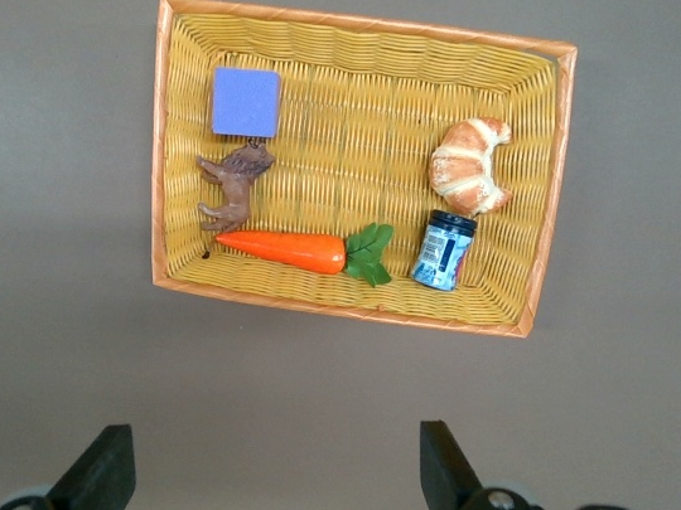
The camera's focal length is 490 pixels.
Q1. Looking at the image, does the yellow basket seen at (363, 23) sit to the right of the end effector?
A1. Yep.

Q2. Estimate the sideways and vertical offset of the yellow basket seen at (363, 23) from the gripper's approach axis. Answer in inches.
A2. 2.5 inches right, 9.3 inches up.

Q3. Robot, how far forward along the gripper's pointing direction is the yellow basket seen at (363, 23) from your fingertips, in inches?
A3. 12.2 inches forward.

